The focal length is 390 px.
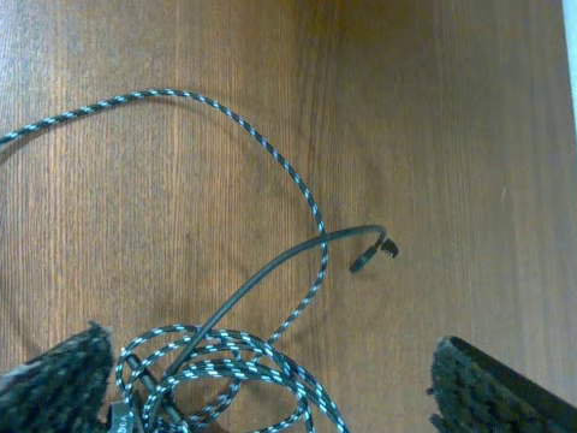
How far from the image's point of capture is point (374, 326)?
340 millimetres

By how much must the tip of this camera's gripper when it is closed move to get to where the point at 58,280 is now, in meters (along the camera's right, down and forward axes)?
(-0.138, 0.006, 0.140)

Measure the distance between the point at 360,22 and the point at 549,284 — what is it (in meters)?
0.369

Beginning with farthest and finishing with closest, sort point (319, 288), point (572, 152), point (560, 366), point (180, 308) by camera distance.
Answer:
1. point (572, 152)
2. point (560, 366)
3. point (319, 288)
4. point (180, 308)

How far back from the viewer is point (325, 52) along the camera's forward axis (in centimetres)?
34.9

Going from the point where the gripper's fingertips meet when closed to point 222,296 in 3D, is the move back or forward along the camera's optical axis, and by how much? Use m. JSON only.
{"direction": "forward", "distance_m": 0.186}

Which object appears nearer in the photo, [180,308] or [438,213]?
[180,308]

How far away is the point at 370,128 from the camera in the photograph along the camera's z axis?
0.363 m

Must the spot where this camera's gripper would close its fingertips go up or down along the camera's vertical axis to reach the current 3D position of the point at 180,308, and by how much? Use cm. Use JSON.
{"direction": "down", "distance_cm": 2.9}

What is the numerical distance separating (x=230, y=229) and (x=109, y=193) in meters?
0.086

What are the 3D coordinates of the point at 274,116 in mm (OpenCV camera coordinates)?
(-11, -82, 318)

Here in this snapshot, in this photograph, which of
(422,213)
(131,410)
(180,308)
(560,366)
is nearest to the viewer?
(131,410)

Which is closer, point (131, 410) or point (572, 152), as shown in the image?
point (131, 410)

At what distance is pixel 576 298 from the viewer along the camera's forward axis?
48.5 centimetres

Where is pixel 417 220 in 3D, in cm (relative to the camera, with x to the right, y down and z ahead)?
(12.4, 0.4, 37.7)

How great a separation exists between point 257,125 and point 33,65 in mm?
155

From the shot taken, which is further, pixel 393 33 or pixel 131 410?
pixel 393 33

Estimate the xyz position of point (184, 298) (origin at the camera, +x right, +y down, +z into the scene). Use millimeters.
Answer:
(-72, 57, 269)

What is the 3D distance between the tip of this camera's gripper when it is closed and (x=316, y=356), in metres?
0.230

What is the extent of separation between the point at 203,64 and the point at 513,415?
291mm

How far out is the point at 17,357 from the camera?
0.221 metres

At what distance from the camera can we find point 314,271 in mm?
318

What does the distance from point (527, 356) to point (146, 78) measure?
0.468 meters

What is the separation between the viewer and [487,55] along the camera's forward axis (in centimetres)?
45.8

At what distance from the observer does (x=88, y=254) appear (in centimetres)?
24.4

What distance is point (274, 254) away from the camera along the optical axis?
304mm

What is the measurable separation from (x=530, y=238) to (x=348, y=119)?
275 mm
